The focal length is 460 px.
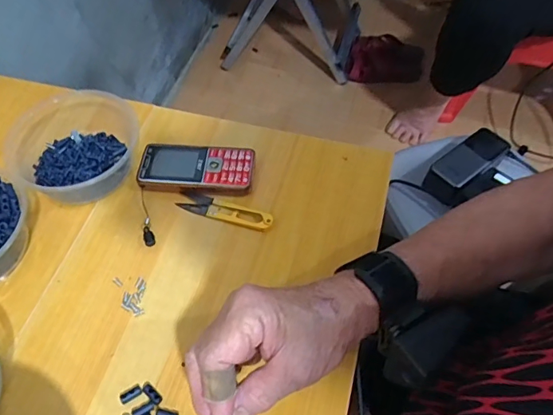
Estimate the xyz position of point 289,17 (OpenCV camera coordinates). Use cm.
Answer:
(3.5, -61.4, 150.5)

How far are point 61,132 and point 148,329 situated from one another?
0.947 feet

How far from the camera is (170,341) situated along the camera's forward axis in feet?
1.328

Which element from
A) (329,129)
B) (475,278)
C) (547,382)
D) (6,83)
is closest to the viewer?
(547,382)

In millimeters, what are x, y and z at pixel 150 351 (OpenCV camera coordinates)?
(-114, 129, 400)

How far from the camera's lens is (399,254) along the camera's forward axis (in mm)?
356

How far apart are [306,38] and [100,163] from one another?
45.11 inches

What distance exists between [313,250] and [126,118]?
11.05 inches

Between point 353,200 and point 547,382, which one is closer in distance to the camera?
point 547,382

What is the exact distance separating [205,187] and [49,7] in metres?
0.532

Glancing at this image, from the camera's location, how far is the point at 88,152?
0.516 meters

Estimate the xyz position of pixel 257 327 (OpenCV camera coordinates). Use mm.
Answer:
(-13, 76, 289)

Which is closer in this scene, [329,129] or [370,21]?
[329,129]

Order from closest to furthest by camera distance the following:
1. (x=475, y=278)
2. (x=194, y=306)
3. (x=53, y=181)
1. (x=475, y=278)
2. (x=194, y=306)
3. (x=53, y=181)

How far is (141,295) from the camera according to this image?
429 millimetres

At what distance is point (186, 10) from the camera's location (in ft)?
4.319

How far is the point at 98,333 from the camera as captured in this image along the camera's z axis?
0.408 metres

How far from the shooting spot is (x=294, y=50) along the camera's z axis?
147.1 cm

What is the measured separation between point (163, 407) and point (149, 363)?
0.040 metres

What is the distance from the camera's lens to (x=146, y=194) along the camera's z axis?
0.498 meters

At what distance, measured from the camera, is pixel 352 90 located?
134.4 centimetres

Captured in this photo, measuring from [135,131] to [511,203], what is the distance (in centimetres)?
39.4

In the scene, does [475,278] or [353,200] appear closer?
[475,278]
